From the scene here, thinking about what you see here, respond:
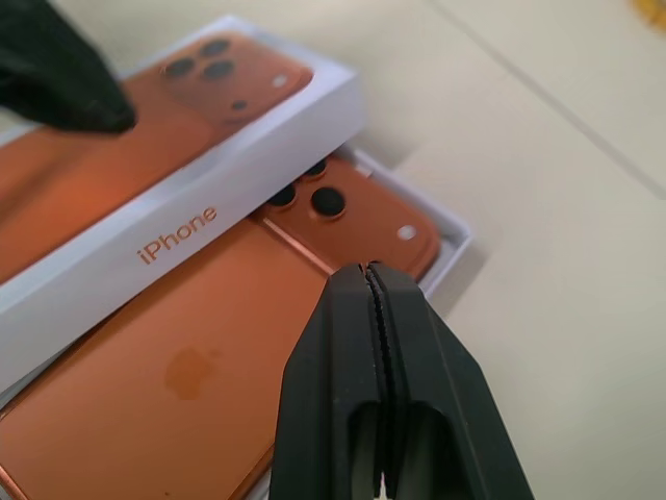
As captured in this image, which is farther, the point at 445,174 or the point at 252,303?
the point at 445,174

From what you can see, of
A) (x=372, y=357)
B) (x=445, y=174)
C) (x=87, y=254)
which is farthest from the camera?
(x=445, y=174)

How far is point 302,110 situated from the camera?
0.521 feet

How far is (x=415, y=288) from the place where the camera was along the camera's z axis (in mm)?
77

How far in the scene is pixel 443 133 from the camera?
0.219 meters

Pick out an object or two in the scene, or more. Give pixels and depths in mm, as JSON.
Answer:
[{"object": "lid", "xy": [157, 186], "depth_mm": 140}, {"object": "phone", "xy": [207, 354], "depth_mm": 139}, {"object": "white box", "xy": [443, 245], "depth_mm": 176}]

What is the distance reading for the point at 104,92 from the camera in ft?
0.347

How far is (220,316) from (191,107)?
81mm

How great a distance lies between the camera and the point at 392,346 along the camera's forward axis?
0.066 metres

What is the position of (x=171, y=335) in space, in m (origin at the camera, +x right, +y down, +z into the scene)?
(-0.056, 0.031, 0.145)

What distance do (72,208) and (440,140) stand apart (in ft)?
0.565

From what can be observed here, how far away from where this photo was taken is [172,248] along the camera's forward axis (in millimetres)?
148

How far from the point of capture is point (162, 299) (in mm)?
152

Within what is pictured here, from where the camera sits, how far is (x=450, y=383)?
0.060 m

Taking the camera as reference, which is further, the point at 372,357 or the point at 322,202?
the point at 322,202

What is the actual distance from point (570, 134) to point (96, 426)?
258 mm

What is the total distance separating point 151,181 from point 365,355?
11.0 centimetres

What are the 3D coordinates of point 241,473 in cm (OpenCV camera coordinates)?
(-2.7, 7.0, 12.8)
